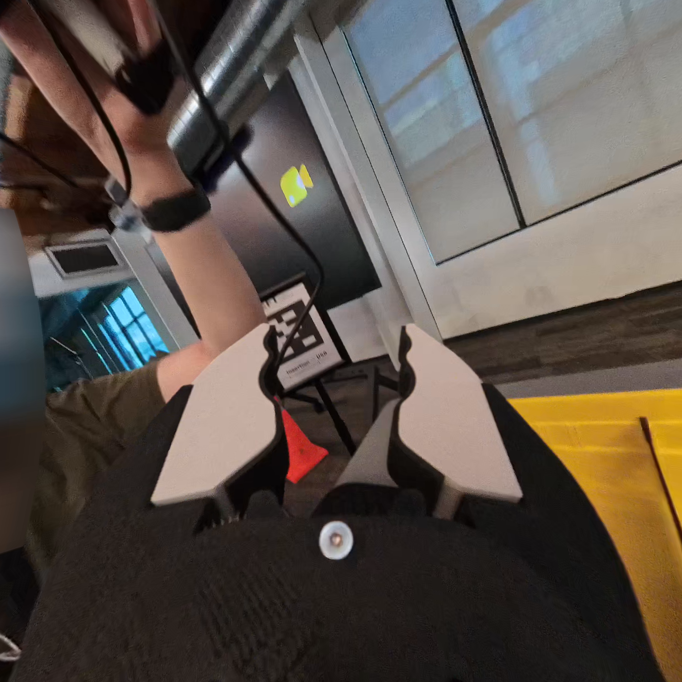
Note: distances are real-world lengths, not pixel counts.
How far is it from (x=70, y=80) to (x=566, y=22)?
282.6cm

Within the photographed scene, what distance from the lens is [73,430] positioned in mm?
337

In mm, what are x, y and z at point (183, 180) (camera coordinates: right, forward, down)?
(-135, 245, -137)

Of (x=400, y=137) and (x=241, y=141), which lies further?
(x=400, y=137)

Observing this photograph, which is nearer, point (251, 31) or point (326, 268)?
point (326, 268)

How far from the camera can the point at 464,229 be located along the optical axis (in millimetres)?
2416

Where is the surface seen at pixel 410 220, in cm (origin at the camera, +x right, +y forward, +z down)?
(61.4, 254.4, -107.2)

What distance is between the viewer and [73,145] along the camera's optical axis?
2.963 m

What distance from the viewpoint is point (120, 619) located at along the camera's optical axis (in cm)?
4.2

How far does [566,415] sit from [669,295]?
8.339ft

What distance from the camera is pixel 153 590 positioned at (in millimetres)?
44

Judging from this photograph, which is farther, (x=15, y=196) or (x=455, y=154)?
(x=15, y=196)

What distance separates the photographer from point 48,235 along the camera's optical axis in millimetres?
3476

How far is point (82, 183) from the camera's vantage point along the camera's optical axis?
10.306 ft

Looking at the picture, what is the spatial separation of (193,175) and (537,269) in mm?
2447

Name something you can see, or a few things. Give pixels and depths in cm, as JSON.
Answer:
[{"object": "yellow bin", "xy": [590, 461], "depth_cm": 26.2}]

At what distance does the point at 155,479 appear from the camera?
6.4 cm

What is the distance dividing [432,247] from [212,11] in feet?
8.622
